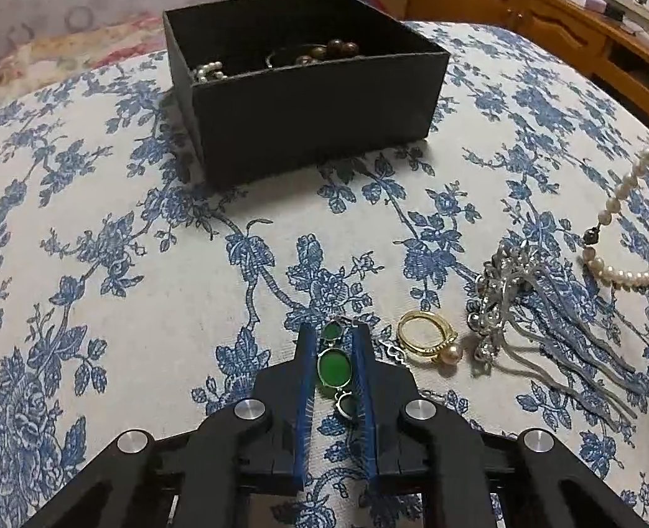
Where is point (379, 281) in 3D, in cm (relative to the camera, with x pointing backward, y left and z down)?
(-15.1, -2.2, 0.7)

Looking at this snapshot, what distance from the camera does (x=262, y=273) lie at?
5.89 inches

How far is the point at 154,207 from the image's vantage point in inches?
6.55

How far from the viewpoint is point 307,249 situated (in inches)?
6.21

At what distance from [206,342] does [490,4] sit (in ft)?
5.45

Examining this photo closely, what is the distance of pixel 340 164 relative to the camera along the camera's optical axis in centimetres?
19.1

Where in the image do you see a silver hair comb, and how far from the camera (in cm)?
(497,288), 13.9 cm

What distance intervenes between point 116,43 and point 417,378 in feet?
4.14

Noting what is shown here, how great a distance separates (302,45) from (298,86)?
13.4cm

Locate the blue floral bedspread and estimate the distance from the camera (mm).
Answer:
(23, 315), 126 mm

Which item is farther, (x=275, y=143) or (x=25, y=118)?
(x=25, y=118)

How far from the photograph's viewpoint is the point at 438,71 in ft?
0.56

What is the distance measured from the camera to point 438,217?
174 mm

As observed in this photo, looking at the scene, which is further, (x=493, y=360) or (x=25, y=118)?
(x=25, y=118)

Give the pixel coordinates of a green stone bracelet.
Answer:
[332, 365]

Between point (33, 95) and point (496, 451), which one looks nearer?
point (496, 451)

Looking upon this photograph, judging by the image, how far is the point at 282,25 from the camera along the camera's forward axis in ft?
0.76

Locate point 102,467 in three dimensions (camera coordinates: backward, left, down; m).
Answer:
(-0.059, 0.044, 0.041)

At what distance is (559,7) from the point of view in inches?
36.52

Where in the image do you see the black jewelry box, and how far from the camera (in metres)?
[312,116], 0.162 metres

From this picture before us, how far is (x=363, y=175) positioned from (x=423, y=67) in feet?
0.21
